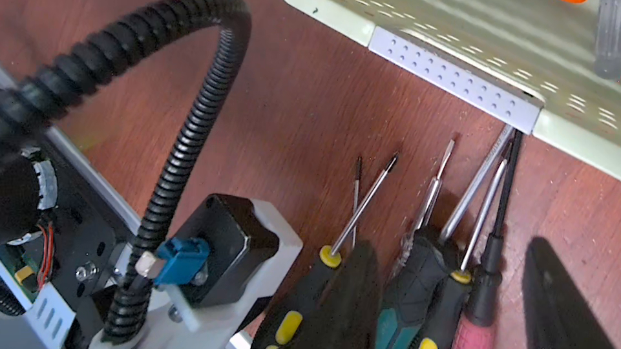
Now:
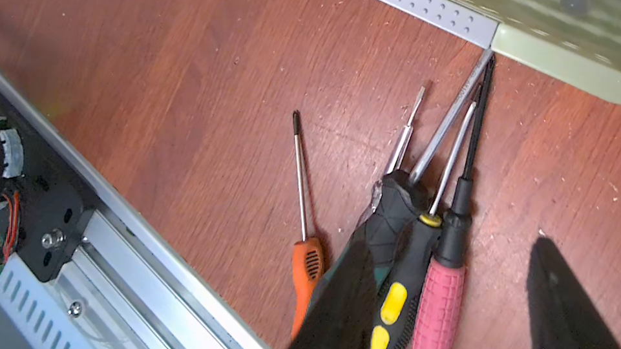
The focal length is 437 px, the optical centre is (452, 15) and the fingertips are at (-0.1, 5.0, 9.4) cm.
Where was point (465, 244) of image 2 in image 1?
[495, 301]
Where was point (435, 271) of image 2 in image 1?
[466, 330]
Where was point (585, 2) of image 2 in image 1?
[619, 67]
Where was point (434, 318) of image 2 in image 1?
out of view
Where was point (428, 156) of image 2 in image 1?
[459, 212]
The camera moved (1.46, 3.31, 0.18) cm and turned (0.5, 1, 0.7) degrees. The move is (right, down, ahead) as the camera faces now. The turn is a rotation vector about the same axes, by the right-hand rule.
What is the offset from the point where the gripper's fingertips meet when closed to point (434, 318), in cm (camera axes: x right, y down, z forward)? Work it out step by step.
Same point in image 1: out of view, so can't triangulate
Depth by eye ~ 23.1 cm
Right of the camera ~ -0.9 cm
Down from the camera ~ 15.1 cm
Offset = (right, down, depth) - fingertips = (-0.9, 15.1, 23.1) - (-0.1, 5.0, 9.4) = (-0.8, 10.1, 13.7) cm
If I closed now, would that point be between the fingertips? no
